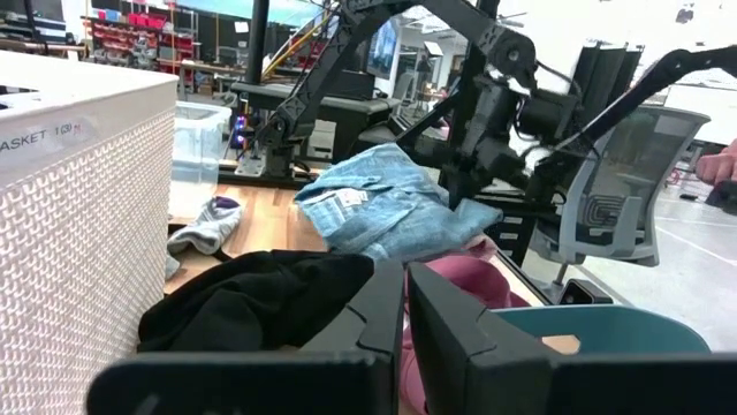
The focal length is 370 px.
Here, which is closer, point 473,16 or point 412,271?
point 412,271

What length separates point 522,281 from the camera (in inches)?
25.63

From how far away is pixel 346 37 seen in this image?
0.627m

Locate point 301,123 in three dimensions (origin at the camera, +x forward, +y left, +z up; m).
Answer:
(0.717, 0.136, 0.170)

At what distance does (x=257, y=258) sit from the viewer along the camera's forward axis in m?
0.384

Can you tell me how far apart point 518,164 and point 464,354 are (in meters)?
0.511

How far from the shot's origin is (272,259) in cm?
38.7

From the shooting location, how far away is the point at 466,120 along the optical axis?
3.305 ft

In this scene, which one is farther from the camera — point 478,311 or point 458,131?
point 458,131

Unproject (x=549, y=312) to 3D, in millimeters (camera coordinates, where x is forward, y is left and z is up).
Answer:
(259, -124, -70)

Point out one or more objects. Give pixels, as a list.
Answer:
- shirt (386, 208)

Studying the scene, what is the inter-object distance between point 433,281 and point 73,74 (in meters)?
0.332

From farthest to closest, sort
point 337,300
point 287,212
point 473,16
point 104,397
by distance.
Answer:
point 287,212, point 473,16, point 337,300, point 104,397

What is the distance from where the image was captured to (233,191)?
80.9 centimetres

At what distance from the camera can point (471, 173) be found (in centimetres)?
57.0

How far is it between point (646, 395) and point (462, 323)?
0.034 meters

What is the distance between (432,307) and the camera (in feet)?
0.258

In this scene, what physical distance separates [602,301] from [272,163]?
2.118 feet
